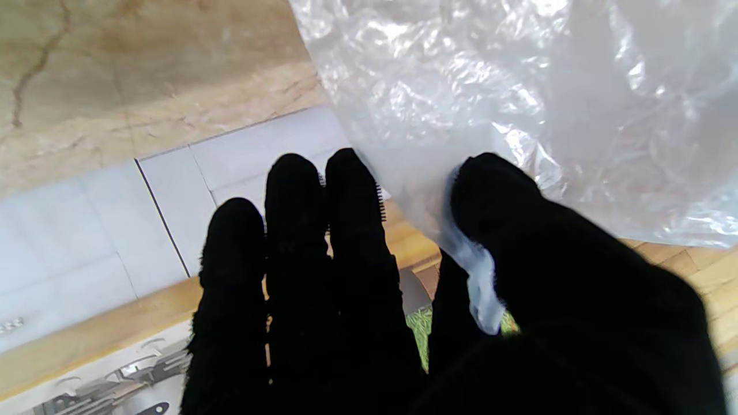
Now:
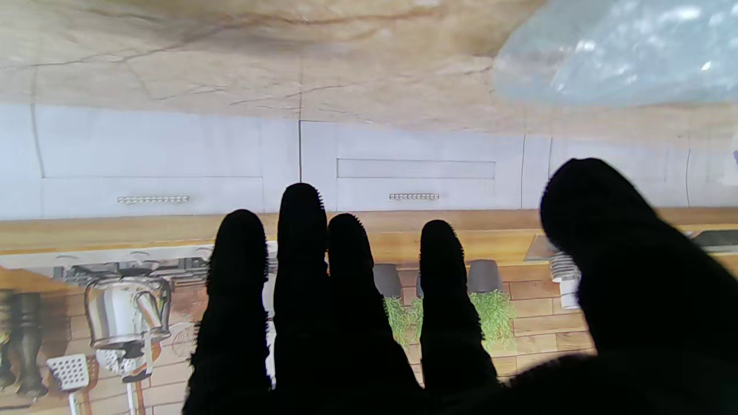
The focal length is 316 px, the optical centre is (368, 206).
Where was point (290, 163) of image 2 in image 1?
[150, 220]
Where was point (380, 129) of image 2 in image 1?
[250, 133]
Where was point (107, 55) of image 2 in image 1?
out of view
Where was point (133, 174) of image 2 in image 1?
out of view
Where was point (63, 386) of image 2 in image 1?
out of view
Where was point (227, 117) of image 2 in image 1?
[36, 195]
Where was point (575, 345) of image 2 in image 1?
hidden
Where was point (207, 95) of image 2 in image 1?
out of view
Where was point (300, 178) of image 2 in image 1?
[170, 235]
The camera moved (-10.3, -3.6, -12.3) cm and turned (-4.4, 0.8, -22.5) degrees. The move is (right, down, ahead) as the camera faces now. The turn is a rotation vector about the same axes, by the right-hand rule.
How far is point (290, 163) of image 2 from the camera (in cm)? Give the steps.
In image 1: (150, 220)
Lens distortion: small
With the camera's turn undone = (150, 220) rotated by (4.4, -0.8, 22.5) degrees = (158, 109)
Parallax in x = 158 − 290 = -132 px
Pixels from centre = 158 − 368 = -210 px
Depth = (focal length × move right − pixels from centre × move ahead) / parallax = (316 × (-10.3) − (-210) × (-12.3)) / (-132) = (-3254.8 − 2583) / (-132) = -5837.8 / (-132) = 44.2 cm
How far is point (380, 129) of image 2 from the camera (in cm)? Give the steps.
In image 1: (250, 133)
Lens distortion: small
With the camera's turn undone = (250, 133) rotated by (4.4, -0.8, 22.5) degrees = (285, 65)
Parallax in x = 285 − 380 = -95 px
Pixels from centre = 285 − 368 = -83 px
Depth = (focal length × move right − pixels from centre × move ahead) / parallax = (316 × (-10.3) − (-83) × (-12.3)) / (-95) = (-3254.8 − 1020.9) / (-95) = -4275.7 / (-95) = 45.0 cm
